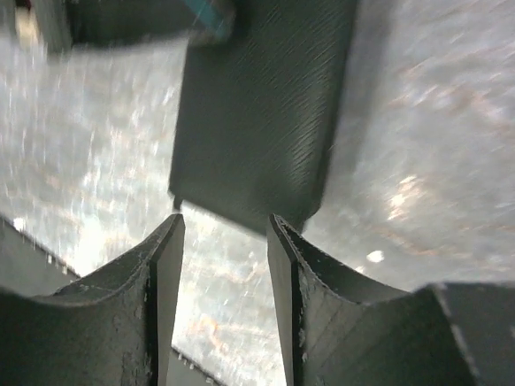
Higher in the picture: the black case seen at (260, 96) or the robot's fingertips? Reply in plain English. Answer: The black case seen at (260, 96) is higher in the picture.
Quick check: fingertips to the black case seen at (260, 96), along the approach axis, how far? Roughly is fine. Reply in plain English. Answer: 3 inches from the fingertips.
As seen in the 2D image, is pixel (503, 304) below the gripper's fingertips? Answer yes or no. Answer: Yes.
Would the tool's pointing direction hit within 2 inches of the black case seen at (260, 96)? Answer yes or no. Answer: Yes
